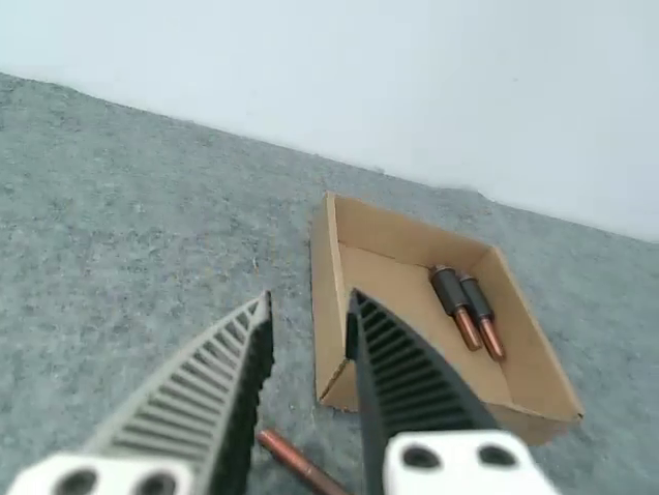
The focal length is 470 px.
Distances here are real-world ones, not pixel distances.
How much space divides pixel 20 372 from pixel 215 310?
0.321 feet

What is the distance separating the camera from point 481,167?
21.87 inches

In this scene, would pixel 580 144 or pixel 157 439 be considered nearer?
pixel 157 439

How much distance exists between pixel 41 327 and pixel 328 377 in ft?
0.457

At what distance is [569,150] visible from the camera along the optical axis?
0.551 meters

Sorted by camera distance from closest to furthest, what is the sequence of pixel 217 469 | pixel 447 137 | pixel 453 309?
pixel 217 469 < pixel 453 309 < pixel 447 137

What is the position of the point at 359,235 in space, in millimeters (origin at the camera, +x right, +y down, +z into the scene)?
(23, -9, 366)

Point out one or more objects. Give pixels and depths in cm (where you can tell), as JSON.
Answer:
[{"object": "loose copper bolt", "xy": [294, 464], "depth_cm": 21.0}, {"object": "cardboard box", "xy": [326, 299]}, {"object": "white wall", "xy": [412, 83], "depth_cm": 46.6}]

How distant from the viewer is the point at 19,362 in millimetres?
205

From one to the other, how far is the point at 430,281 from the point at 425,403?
0.300 meters

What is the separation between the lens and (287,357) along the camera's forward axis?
26.3 cm

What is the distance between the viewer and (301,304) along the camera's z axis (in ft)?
0.993

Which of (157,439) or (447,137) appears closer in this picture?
(157,439)

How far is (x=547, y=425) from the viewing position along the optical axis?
256 millimetres

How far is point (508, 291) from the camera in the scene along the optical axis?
351 mm

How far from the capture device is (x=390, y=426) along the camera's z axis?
3.38 inches

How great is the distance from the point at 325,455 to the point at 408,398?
0.529 feet

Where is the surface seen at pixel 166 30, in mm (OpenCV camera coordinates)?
(-141, -187, 402)
